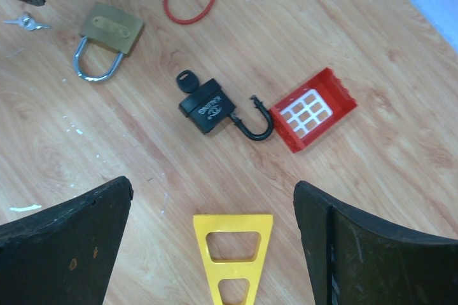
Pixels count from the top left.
Q1. Would the silver key at (25, 21) be in the half of this photo touching the neighbouring image if the neighbour went on the left?
A1. Yes.

Q2. Assuming x increases rightward, does the silver key at (25, 21) have a larger x-coordinate than the image's centre pixel?
A2. No.

